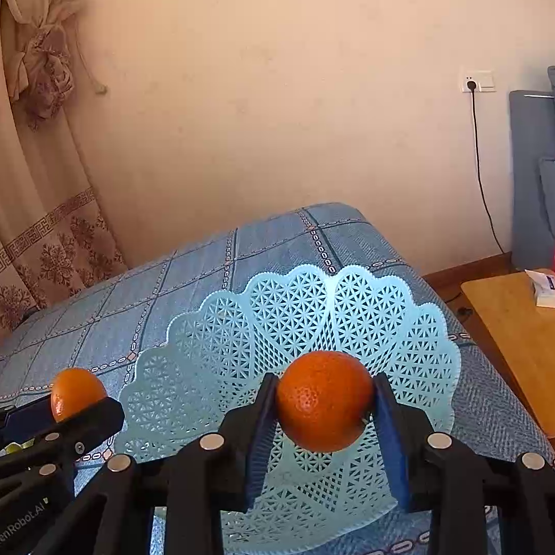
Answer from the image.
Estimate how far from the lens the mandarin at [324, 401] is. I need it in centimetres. 9.9 cm.
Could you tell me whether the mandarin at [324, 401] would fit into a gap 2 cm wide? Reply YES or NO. NO
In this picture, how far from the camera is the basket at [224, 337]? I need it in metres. 0.254 m or so.
